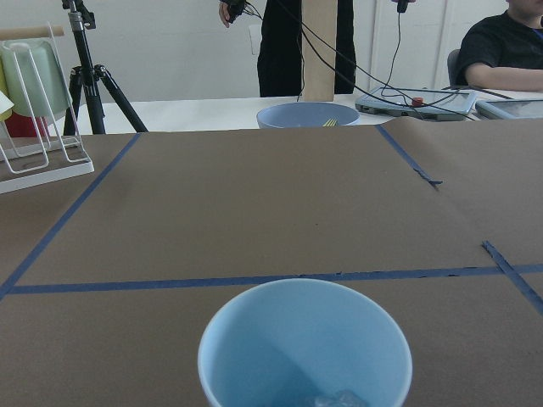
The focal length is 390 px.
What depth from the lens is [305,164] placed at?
0.521 m

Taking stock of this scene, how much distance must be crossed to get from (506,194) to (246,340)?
37.7cm

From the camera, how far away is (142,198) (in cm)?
44.7

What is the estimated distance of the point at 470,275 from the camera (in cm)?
31.2

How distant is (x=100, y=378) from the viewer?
237 millimetres

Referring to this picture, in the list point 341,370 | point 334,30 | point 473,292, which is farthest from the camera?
point 334,30

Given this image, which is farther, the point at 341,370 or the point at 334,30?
the point at 334,30

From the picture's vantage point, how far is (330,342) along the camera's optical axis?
0.185 m

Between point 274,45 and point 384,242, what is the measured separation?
4.287 ft

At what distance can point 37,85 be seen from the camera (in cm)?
48.5

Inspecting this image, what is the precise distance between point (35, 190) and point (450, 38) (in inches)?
100.81

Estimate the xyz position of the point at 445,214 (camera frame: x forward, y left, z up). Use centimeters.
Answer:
(39.7, -17.5, -0.8)

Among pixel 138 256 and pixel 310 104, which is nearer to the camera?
pixel 138 256

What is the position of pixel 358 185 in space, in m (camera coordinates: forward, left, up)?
(0.462, -0.101, 0.024)

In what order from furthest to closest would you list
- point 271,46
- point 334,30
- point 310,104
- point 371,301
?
1. point 271,46
2. point 334,30
3. point 310,104
4. point 371,301

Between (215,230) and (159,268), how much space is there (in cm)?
7.0

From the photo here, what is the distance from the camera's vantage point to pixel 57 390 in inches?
9.09

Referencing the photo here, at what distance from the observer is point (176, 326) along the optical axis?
273 mm

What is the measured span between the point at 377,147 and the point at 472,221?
217 mm

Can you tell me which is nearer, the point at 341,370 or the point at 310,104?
the point at 341,370

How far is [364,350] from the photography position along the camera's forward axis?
6.86 inches

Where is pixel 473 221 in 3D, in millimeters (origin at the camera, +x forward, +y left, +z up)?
(383, -196, -15)

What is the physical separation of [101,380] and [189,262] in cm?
12.0
